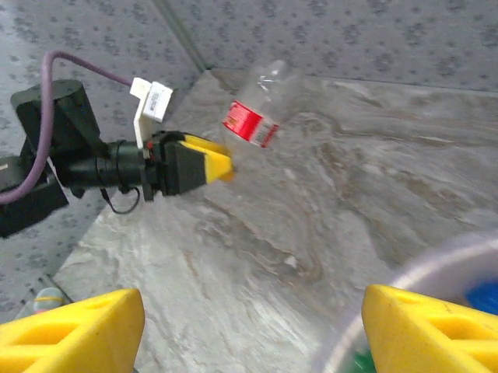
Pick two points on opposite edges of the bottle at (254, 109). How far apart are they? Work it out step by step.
Real span: about 6.0 cm
Opposite edges: (235, 98), (279, 125)
Span in the image = sqrt((279 - 235)^2 + (125 - 98)^2) = 52 px
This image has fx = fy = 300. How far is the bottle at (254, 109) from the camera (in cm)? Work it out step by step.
Depth = focal length * real span / span in the image = 300 * 6.0 / 52 = 34.6 cm
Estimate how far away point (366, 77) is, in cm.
66.6
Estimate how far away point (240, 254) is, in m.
0.563
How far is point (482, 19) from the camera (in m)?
0.458
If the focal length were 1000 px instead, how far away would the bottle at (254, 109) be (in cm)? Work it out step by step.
Depth = focal length * real span / span in the image = 1000 * 6.0 / 52 = 115.4 cm
